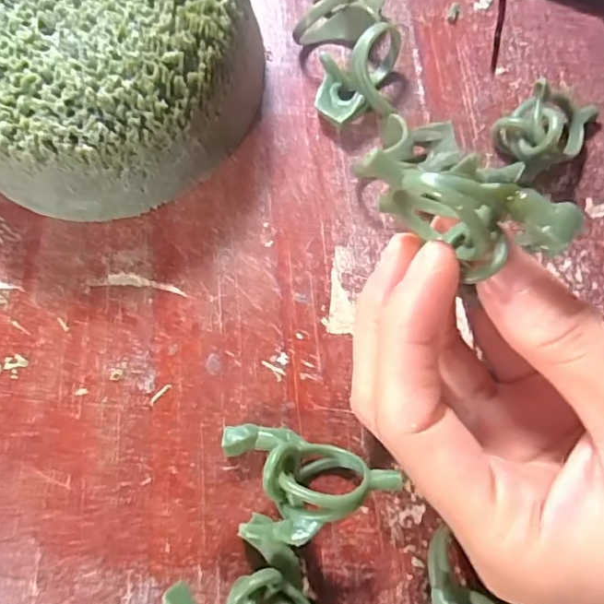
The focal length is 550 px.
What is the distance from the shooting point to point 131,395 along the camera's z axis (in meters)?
0.173

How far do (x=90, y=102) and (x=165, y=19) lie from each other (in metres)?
0.032

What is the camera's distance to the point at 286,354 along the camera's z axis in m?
0.177

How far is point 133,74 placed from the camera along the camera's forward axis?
143mm

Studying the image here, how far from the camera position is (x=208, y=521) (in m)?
0.168

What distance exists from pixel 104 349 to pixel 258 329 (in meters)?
0.050

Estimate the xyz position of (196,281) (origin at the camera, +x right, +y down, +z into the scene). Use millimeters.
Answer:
(-35, -7, 180)

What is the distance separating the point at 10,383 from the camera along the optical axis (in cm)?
17.3

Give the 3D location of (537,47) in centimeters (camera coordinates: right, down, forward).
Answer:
(8.5, -9.3, 19.8)

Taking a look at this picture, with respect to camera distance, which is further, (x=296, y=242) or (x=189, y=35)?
(x=296, y=242)

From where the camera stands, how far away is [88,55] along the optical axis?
14.3cm

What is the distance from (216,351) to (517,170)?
11.6 centimetres

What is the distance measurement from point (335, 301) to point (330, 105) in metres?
0.067

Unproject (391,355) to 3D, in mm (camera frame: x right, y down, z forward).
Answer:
(20, 12, 125)

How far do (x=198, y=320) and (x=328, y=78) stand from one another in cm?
9.3

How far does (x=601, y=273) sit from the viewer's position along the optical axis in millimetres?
184

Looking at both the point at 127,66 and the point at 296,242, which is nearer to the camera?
the point at 127,66

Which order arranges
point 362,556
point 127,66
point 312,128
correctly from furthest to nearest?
1. point 312,128
2. point 362,556
3. point 127,66

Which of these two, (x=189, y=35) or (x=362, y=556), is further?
(x=362, y=556)

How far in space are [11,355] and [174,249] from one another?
0.063 meters

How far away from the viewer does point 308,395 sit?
17.5 centimetres

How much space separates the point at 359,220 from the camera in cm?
18.5

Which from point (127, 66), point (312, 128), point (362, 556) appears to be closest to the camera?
point (127, 66)
